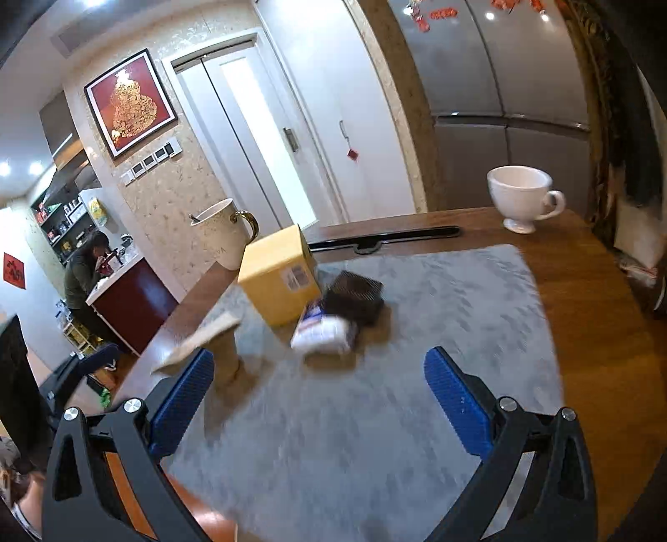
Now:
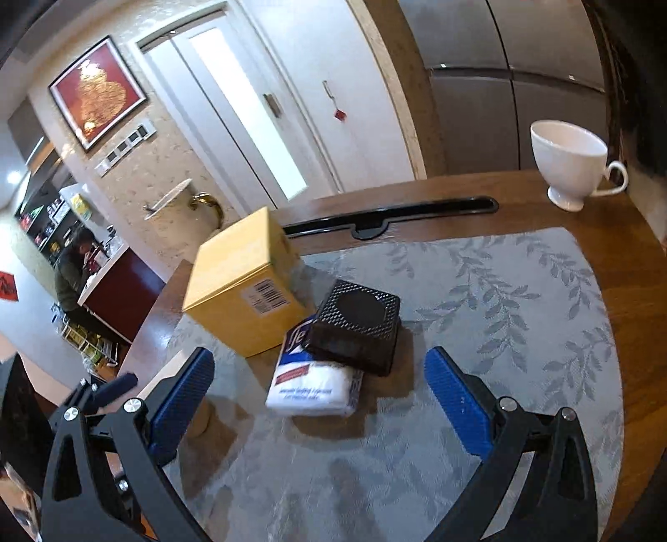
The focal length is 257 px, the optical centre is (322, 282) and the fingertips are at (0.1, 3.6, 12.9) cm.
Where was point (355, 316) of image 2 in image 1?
[353, 289]
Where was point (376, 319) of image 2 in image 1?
[366, 292]
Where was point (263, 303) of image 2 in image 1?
[294, 282]
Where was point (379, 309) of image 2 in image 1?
[368, 288]
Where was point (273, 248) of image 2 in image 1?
[304, 248]
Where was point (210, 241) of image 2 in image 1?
[254, 243]
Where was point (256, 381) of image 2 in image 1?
[278, 340]
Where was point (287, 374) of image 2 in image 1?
[306, 326]
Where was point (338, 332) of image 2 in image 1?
[341, 298]
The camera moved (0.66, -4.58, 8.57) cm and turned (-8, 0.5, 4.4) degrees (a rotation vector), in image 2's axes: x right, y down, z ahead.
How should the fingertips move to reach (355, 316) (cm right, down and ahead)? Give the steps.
Same point in image 1: (353, 289)
Lens distortion: small
Corrected for the turn = (353, 289) rotated by (8, -0.5, -4.4) degrees = (350, 251)
Parallax in y = 251 - 316 = -65 px
Pixels from centre = 251 - 282 = -31 px
Depth = (focal length * move down - pixels from centre * move ahead) / parallax = (257 * (-4.58) - (-31) * 8.57) / (-65) = (-1177.06 - (-265.67)) / (-65) = -911.39 / (-65) = 14.0 cm
Right of the camera = (x - centre x) * depth / focal length = (355 - 322) * 14.0 / 257 = 1.8 cm
Down from the camera = (y - centre y) * depth / focal length = (316 - 282) * 14.0 / 257 = 1.9 cm
Offset = (right, down, depth) - fingertips = (1.8, 1.9, 14.0) - (0.1, 3.6, 12.9) = (1.7, -1.7, 1.1) cm
Between the fingers? no
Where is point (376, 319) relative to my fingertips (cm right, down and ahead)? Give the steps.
Same point in image 1: (366, 292)
Lens distortion: small
Corrected for the turn = (366, 292) rotated by (8, -0.5, -4.4) degrees = (363, 253)
Parallax in y = 253 - 319 = -66 px
Pixels from centre = 253 - 282 = -29 px
Depth = (focal length * move down - pixels from centre * move ahead) / parallax = (257 * (-4.58) - (-29) * 8.57) / (-66) = (-1177.06 - (-248.53)) / (-66) = -928.53 / (-66) = 14.1 cm
Right of the camera = (x - centre x) * depth / focal length = (376 - 322) * 14.1 / 257 = 3.0 cm
Down from the camera = (y - centre y) * depth / focal length = (319 - 282) * 14.1 / 257 = 2.0 cm
Offset = (right, down, depth) - fingertips = (3.0, 2.0, 14.1) - (0.1, 3.6, 12.9) = (2.9, -1.6, 1.2) cm
Between the fingers? no
